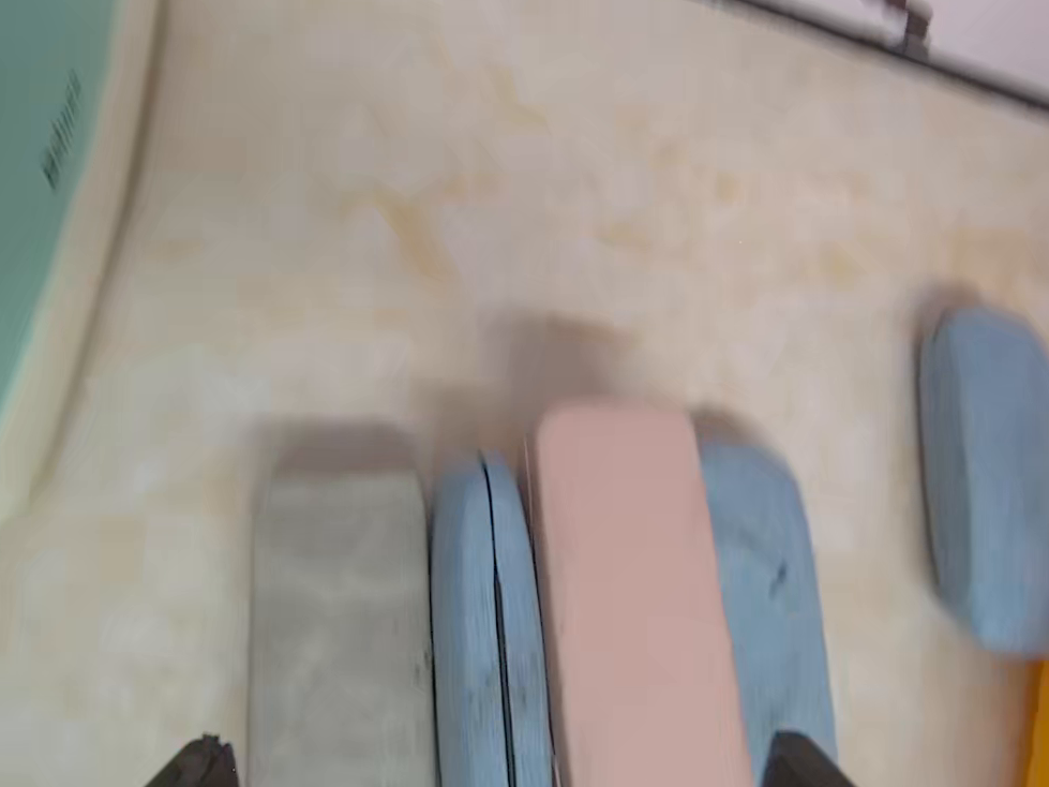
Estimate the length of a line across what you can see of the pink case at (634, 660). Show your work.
Actual size ≈ 6.7 cm
Edges: (549, 665), (732, 655)
Size in the image = √((732 - 549)² + (665 - 655)²) = 183 px
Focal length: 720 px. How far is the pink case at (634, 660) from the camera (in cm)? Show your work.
Depth = focal length · actual size / size in the image = 720 · 6.7 / 183 = 26.4 cm
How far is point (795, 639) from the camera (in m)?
0.29
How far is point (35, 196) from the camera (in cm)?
25.0
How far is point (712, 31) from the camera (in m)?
0.41
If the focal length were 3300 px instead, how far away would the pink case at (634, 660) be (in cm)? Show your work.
Depth = focal length · actual size / size in the image = 3300 · 6.7 / 183 = 120.8 cm
